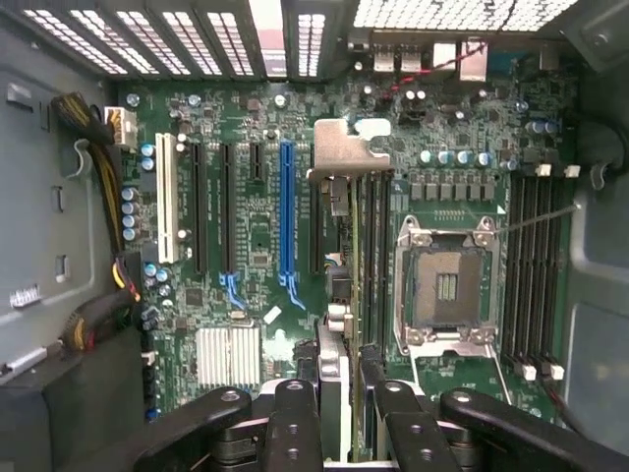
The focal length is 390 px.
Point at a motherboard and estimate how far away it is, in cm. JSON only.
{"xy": [248, 225], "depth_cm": 27.1}
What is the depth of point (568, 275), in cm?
28.3
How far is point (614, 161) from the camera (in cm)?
24.6
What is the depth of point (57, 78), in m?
0.206
